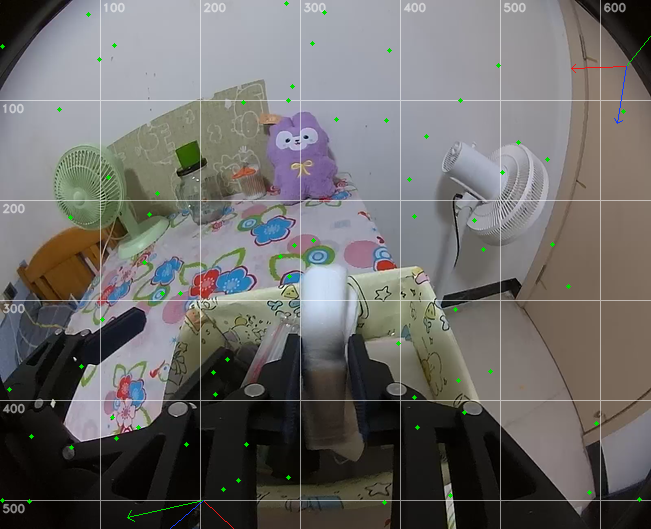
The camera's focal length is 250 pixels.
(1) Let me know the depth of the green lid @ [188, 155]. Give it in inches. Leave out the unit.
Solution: 16.3
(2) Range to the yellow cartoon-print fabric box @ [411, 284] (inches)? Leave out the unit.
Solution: 7.4
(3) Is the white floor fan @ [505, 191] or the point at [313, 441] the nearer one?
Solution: point at [313, 441]
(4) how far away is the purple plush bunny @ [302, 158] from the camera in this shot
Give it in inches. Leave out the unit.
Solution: 18.4
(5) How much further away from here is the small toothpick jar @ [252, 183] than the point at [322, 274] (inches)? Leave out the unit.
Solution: 15.6
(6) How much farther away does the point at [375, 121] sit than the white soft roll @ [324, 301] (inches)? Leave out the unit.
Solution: 15.8
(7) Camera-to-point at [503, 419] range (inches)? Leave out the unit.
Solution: 27.1
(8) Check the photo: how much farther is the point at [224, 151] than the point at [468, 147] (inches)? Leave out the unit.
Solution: 3.7
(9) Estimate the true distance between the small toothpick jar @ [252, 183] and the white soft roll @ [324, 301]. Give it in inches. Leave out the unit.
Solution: 19.4
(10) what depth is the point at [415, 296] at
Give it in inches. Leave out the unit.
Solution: 7.3
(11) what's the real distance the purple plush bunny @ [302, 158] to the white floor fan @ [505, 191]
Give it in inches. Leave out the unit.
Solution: 18.4
